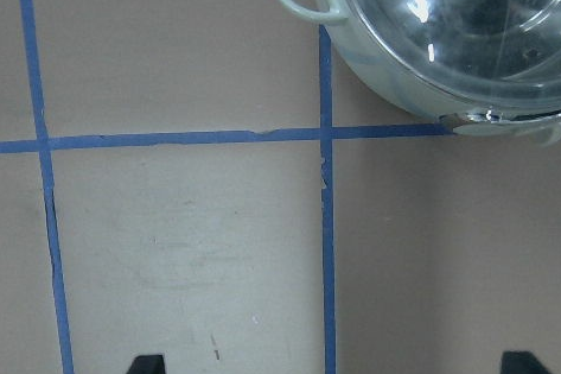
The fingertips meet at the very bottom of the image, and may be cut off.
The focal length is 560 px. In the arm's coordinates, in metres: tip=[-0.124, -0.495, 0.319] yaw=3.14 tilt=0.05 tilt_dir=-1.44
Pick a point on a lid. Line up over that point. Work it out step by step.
Lid: pixel (515, 29)
Spot straight below the gripper: (316, 220)
Offset right in the image ≈ 0.141 m
Offset up in the image ≈ 0.141 m
Image right, in the arm's axes = (cos(yaw), sin(yaw)) = (cos(3.14), sin(3.14)) = (-1.000, 0.002)
Image up, in the arm's axes = (-sin(yaw), cos(yaw)) = (-0.002, -1.000)
Move = offset right × image right + offset up × image up = 0.141 × (-1.000, 0.002) + 0.141 × (-0.002, -1.000) = (-0.141, -0.141) m
Goal = tip + move = (-0.124, -0.495) + (-0.141, -0.141) = (-0.265, -0.636) m
Distance to move = √((-0.141)² + (-0.141)²) = 0.199 m
Lined up to begin with (within 0.02 m)? 0.199 ≥ 0.02, so no
